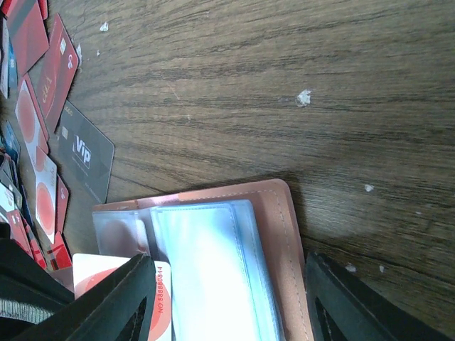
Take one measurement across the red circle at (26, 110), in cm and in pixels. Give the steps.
Real size ≈ 5.3 cm
Opposite edges: (26, 91), (26, 141)
Size in pixels = 141 - 91 = 50 px
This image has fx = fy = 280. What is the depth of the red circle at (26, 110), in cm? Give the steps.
Depth = focal length × real size / size in pixels = 280 × 5.3 / 50 = 29.7 cm
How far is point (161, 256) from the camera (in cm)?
14.3
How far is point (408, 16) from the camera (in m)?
0.072
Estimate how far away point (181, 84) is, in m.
0.130
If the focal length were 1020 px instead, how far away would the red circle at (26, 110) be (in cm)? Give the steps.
Depth = focal length × real size / size in pixels = 1020 × 5.3 / 50 = 108.1 cm
